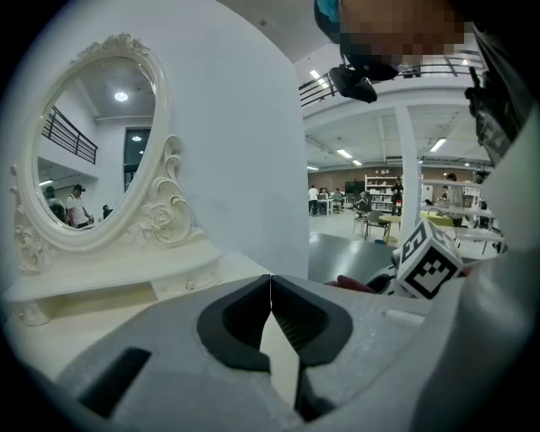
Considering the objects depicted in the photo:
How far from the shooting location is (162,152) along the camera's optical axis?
21.9cm

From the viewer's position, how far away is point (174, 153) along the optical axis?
24.2cm

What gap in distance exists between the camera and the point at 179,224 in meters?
0.271

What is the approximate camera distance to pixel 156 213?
233mm

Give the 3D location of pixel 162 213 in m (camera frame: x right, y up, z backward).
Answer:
(-0.246, 0.001, -0.242)

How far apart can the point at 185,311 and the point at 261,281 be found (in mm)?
57

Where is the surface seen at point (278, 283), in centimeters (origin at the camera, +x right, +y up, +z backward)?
(0.7, -5.3, -8.9)

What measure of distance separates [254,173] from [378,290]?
45.7 cm

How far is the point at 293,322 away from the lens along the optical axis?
72 mm

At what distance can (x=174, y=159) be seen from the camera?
24.4cm

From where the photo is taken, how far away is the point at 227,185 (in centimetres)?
37.5

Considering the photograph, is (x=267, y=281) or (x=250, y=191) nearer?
(x=267, y=281)

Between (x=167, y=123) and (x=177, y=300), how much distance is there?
14.02 inches

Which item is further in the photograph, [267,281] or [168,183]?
[168,183]

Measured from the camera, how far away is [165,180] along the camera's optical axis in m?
0.238

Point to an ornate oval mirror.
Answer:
(93, 160)

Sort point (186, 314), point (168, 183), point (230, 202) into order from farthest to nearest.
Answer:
point (230, 202) → point (168, 183) → point (186, 314)

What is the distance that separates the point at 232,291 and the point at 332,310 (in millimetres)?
61
